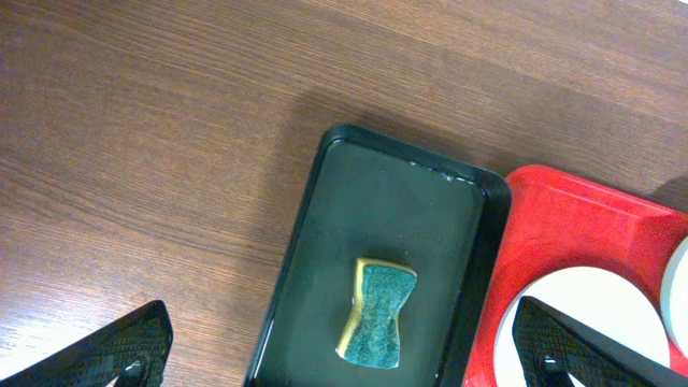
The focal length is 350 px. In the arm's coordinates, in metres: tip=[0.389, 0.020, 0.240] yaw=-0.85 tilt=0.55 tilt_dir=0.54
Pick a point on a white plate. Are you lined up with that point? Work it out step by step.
White plate: at (586, 291)
Going straight down, the gripper lands at: (315, 250)
Offset right in the image ≈ 0.289 m
Offset up in the image ≈ -0.044 m
Image right, in the arm's axes = (cos(yaw), sin(yaw)) = (cos(-0.85), sin(-0.85)) = (0.660, -0.751)
Image up, in the arm's axes = (-sin(yaw), cos(yaw)) = (0.751, 0.660)
Move = offset right × image right + offset up × image up = 0.289 × (0.660, -0.751) + (-0.044) × (0.751, 0.660) = (0.158, -0.246) m
Target = tip + move = (0.389, 0.020) + (0.158, -0.246) = (0.547, -0.226) m
Distance to move = √(0.158² + (-0.246)²) = 0.292 m
Lined up (within 0.02 m)? 0.292 ≥ 0.02, so no
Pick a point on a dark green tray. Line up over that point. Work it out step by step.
Dark green tray: at (402, 205)
Going straight down, the gripper lands at: (315, 250)
Offset right in the image ≈ 0.086 m
Offset up in the image ≈ 0.045 m
Image right, in the arm's axes = (cos(yaw), sin(yaw)) = (cos(-0.85), sin(-0.85)) = (0.660, -0.751)
Image up, in the arm's axes = (-sin(yaw), cos(yaw)) = (0.751, 0.660)
Move = offset right × image right + offset up × image up = 0.086 × (0.660, -0.751) + 0.045 × (0.751, 0.660) = (0.091, -0.035) m
Target = tip + move = (0.389, 0.020) + (0.091, -0.035) = (0.480, -0.015) m
Distance to move = √(0.091² + (-0.035)²) = 0.097 m
Lined up to begin with (within 0.02 m)? 0.097 ≥ 0.02, so no
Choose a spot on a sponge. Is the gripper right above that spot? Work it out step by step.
Sponge: at (369, 348)
Going straight down, the gripper lands at: (315, 250)
Offset right in the image ≈ 0.049 m
Offset up in the image ≈ -0.085 m
Image right, in the arm's axes = (cos(yaw), sin(yaw)) = (cos(-0.85), sin(-0.85)) = (0.660, -0.751)
Image up, in the arm's axes = (-sin(yaw), cos(yaw)) = (0.751, 0.660)
Move = offset right × image right + offset up × image up = 0.049 × (0.660, -0.751) + (-0.085) × (0.751, 0.660) = (-0.031, -0.093) m
Target = tip + move = (0.389, 0.020) + (-0.031, -0.093) = (0.358, -0.073) m
Distance to move = √((-0.031)² + (-0.093)²) = 0.098 m
Lined up (within 0.02 m)? 0.098 ≥ 0.02, so no
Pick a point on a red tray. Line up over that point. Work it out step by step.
Red tray: at (582, 225)
Going straight down, the gripper lands at: (315, 250)
Offset right in the image ≈ 0.287 m
Offset up in the image ≈ 0.027 m
Image right, in the arm's axes = (cos(yaw), sin(yaw)) = (cos(-0.85), sin(-0.85)) = (0.660, -0.751)
Image up, in the arm's axes = (-sin(yaw), cos(yaw)) = (0.751, 0.660)
Move = offset right × image right + offset up × image up = 0.287 × (0.660, -0.751) + 0.027 × (0.751, 0.660) = (0.210, -0.198) m
Target = tip + move = (0.389, 0.020) + (0.210, -0.198) = (0.599, -0.178) m
Distance to move = √(0.210² + (-0.198)²) = 0.289 m
Lined up to begin with (within 0.02 m)? 0.289 ≥ 0.02, so no
